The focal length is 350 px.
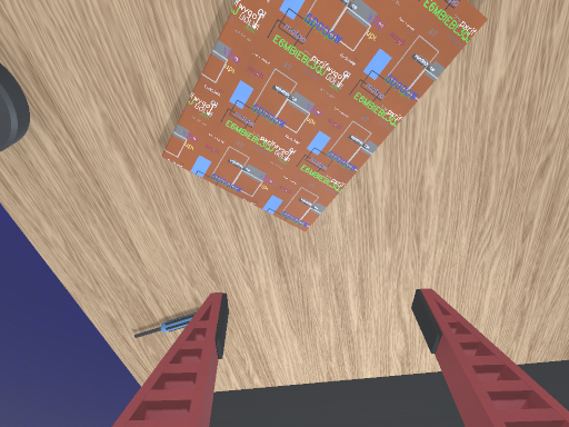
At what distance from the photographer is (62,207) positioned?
0.357 m

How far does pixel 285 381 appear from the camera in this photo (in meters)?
0.541

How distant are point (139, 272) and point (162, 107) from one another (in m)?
0.206

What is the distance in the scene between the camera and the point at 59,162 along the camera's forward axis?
0.329 m

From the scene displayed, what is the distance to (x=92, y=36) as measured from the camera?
26.7cm

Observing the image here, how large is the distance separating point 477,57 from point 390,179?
4.70 inches

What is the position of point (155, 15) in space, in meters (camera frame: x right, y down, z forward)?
(-0.095, -0.146, 0.258)

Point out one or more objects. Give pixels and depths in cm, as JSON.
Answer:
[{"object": "book", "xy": [311, 93], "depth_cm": 27.8}, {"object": "screwdriver", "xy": [169, 325], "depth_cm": 44.8}]

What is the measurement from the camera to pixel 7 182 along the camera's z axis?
0.341 meters

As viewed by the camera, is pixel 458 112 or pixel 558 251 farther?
pixel 558 251

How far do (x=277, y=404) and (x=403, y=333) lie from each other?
26.9 cm

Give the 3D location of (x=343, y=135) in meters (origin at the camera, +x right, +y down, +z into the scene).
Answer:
(0.050, -0.067, 0.298)

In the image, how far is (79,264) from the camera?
1.320ft

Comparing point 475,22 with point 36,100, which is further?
point 36,100

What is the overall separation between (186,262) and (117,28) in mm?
239

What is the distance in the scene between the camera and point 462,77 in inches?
11.10

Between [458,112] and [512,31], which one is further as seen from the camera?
[458,112]

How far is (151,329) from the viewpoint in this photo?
46.0 cm
